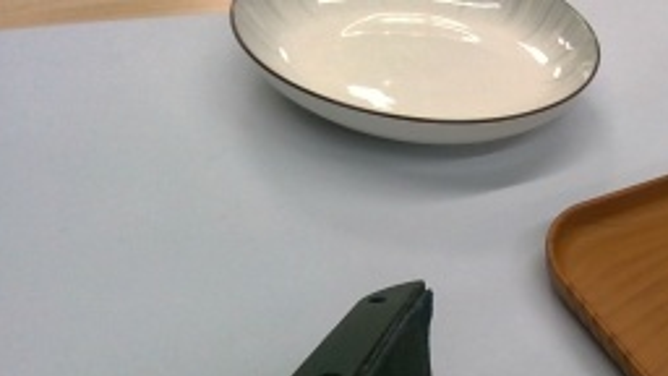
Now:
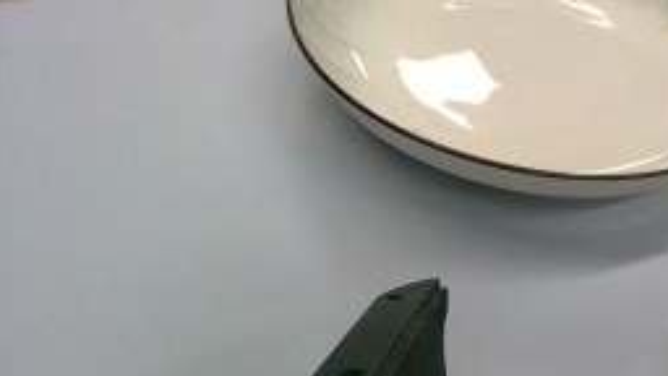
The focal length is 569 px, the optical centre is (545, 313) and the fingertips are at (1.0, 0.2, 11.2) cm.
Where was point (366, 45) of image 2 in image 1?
[290, 49]
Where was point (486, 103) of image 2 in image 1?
[388, 86]
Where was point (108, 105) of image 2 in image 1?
[91, 100]
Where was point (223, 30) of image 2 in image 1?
[176, 45]
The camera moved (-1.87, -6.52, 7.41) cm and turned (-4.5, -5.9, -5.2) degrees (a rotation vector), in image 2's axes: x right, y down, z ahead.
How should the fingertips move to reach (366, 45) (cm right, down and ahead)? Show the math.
In image 1: (290, 49)
Lens distortion: small
Corrected for the turn = (290, 49) rotated by (4.5, 5.9, 5.2) degrees = (375, -16)
Disparity in y = -16 - 45 = -61 px
Pixels from centre = -16 - 313 = -329 px
Depth = (focal length * move down - pixels from centre * move ahead) / disparity = (569 * (-6.52) - (-329) * 7.41) / (-61) = (-3709.88 - (-2437.89)) / (-61) = -1271.99 / (-61) = 20.9 cm
Right of the camera = (x - centre x) * depth / focal length = (366 - 545) * 20.9 / 569 = -6.6 cm
Down from the camera = (y - centre y) * depth / focal length = (45 - 313) * 20.9 / 569 = -9.8 cm
From the fingertips = (right, down, depth) - fingertips = (-6.6, -9.8, 20.9) - (1.0, 0.2, 11.2) = (-7.6, -10.0, 9.7) cm
Is that point where the fingertips would close? no
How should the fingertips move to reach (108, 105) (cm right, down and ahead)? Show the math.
In image 1: (91, 100)
Lens distortion: small
Corrected for the turn = (91, 100) rotated by (4.5, 5.9, 5.2) degrees = (188, 28)
Disparity in x = 188 - 108 = 80 px
Pixels from centre = 188 - 545 = -357 px
Depth = (focal length * move right - pixels from centre * move ahead) / disparity = (569 * (-1.87) - (-357) * 7.41) / 80 = (-1064.03 - (-2645.37)) / 80 = 1581.34 / 80 = 19.8 cm
Right of the camera: about -15.4 cm
Down from the camera: about -7.4 cm
From the fingertips = (right, down, depth) - fingertips = (-15.4, -7.4, 19.8) - (1.0, 0.2, 11.2) = (-16.4, -7.6, 8.6) cm
Is that point where the fingertips would close? no
